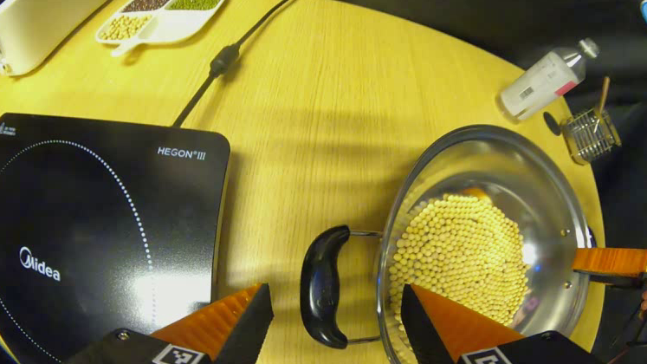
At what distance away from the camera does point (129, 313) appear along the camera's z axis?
0.400 ft

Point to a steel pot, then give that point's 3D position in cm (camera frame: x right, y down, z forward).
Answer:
(478, 156), at (13.8, -2.5, 22.0)

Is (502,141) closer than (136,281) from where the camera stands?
No

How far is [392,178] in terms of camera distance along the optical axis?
0.834ft

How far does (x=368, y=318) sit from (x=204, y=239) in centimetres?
14.6

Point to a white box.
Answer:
[43,8]

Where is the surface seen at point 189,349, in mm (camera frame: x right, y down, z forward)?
(-48, 67, 72)

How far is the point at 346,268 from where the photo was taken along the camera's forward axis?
0.212 m

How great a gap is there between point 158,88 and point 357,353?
1.073 feet

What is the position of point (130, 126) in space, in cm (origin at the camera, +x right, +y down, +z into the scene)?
(-13.5, -4.3, 15.5)

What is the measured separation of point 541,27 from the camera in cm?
27.3

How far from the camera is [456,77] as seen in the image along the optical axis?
342 mm

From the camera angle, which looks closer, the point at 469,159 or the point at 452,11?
the point at 469,159

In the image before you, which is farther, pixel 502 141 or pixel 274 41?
pixel 274 41

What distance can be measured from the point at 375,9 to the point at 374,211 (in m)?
0.342

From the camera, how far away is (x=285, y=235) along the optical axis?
8.34 inches

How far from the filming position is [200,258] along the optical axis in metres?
0.144

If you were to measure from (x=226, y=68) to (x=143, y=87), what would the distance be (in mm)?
93

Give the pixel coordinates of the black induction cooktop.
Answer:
(80, 230)

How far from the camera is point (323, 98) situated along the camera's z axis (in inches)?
10.62
